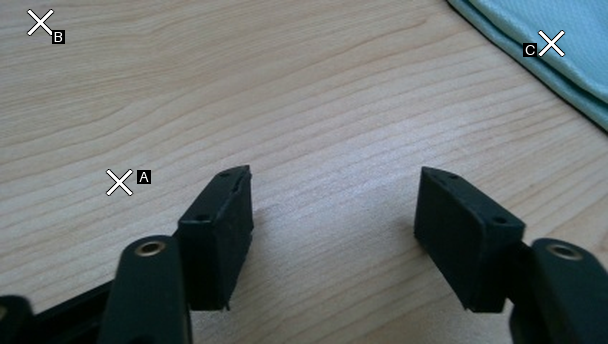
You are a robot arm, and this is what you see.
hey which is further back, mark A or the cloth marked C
the cloth marked C
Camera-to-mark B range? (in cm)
16.6 centimeters
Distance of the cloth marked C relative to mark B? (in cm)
26.0 centimeters
